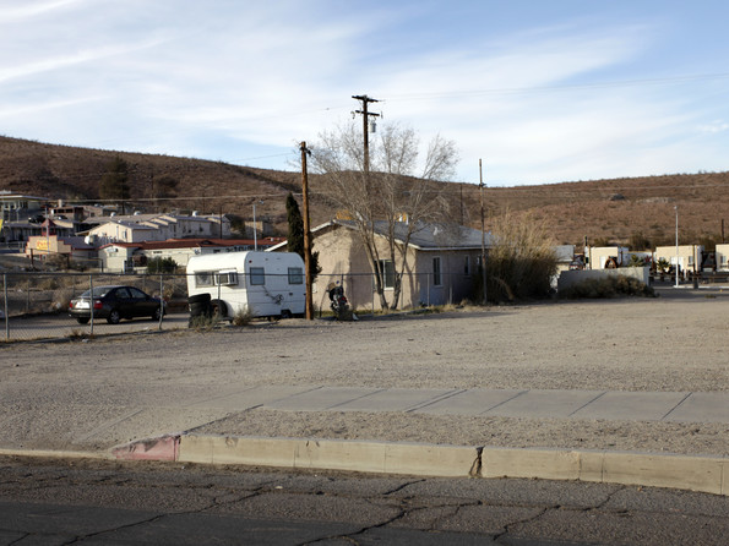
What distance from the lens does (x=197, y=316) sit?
26.6 meters

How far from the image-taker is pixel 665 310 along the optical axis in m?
32.4

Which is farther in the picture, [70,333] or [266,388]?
[70,333]

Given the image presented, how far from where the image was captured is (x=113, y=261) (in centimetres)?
6484

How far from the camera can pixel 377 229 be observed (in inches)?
1523

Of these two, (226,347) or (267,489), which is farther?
(226,347)

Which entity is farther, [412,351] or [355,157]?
[355,157]

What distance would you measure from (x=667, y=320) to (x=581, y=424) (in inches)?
746

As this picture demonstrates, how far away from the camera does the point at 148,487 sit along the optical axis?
25.1ft

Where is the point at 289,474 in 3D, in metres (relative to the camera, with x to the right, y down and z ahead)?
(-0.75, 2.02, 8.22)

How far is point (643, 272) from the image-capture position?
46.0 meters

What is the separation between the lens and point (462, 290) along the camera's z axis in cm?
4223

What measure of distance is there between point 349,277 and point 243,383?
87.8 feet

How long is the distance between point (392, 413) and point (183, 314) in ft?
100.0

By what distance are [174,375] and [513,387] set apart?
641cm

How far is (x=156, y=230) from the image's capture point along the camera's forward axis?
246 ft

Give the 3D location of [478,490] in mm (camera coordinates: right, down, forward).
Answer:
(1003, 1914, 7239)

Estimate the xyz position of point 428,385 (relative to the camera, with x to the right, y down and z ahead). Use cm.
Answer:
(96, 170, 1244)

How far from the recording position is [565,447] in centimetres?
782

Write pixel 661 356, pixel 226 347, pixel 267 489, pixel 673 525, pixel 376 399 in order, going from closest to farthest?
pixel 673 525, pixel 267 489, pixel 376 399, pixel 661 356, pixel 226 347

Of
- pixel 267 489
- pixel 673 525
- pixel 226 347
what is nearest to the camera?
pixel 673 525

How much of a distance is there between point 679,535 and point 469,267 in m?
37.7

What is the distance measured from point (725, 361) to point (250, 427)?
8.94 metres
